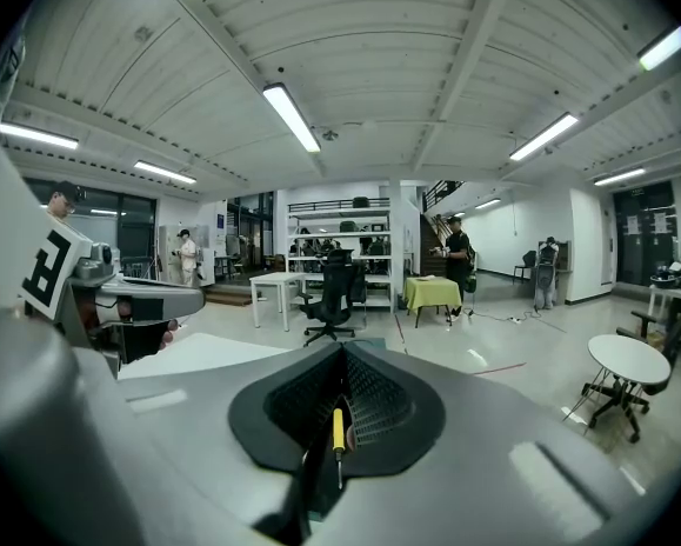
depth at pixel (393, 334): 2.264 m.
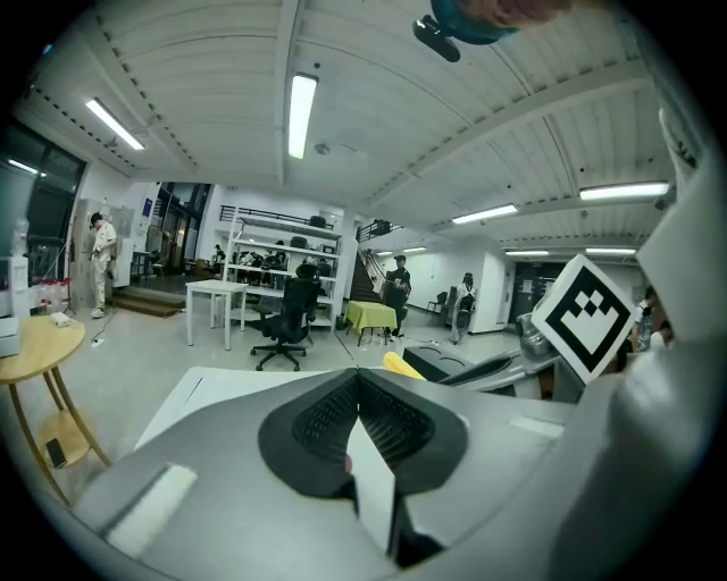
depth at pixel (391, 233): 5.899 m.
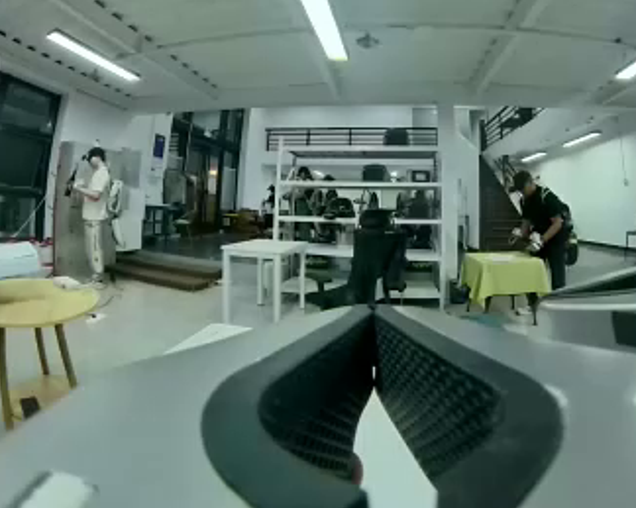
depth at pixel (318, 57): 2.587 m.
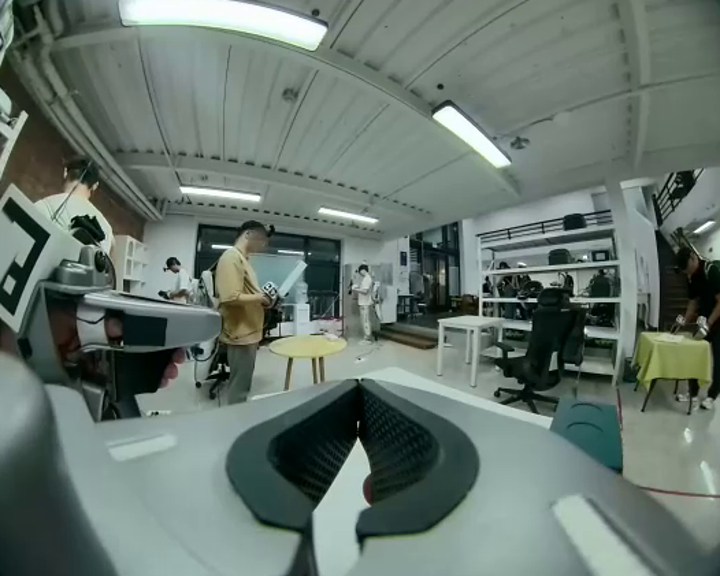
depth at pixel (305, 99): 1.456 m.
